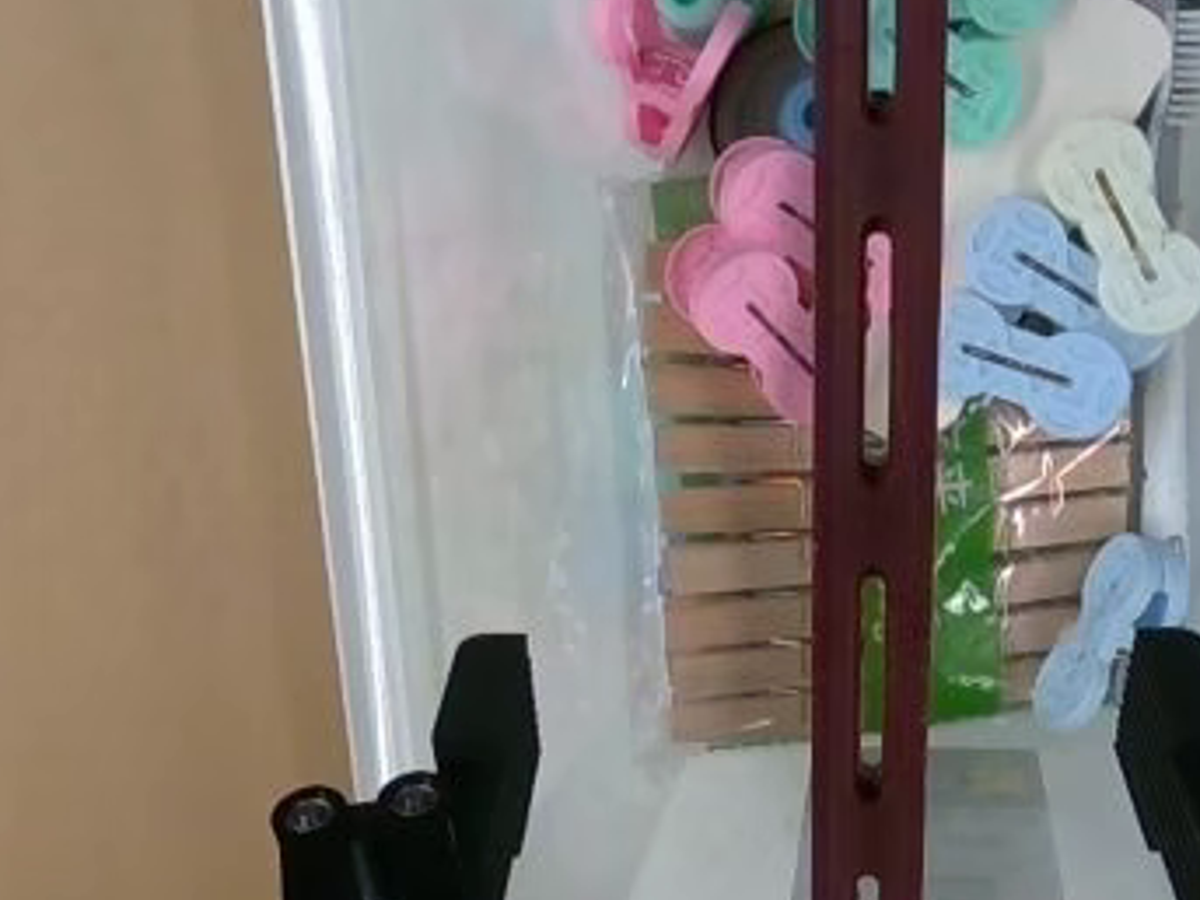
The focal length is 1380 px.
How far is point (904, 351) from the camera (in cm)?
18.4
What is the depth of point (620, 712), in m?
0.370
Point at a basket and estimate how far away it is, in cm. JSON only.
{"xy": [306, 218], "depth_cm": 22.6}
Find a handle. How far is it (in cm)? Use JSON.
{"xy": [865, 218], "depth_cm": 18.2}
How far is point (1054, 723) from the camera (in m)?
0.359
